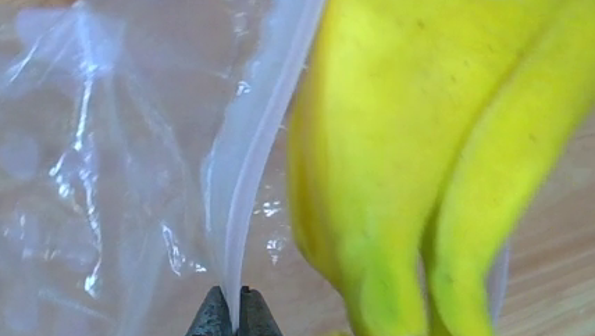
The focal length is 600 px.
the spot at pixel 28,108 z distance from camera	35.5 centimetres
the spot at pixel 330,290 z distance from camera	35.9 centimetres
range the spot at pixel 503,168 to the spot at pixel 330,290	24.1 centimetres
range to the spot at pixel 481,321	12.7 centimetres
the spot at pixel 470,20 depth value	12.6 centimetres
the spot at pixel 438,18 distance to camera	12.6 centimetres
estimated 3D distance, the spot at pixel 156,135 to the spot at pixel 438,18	24.9 centimetres
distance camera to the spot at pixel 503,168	13.1 centimetres
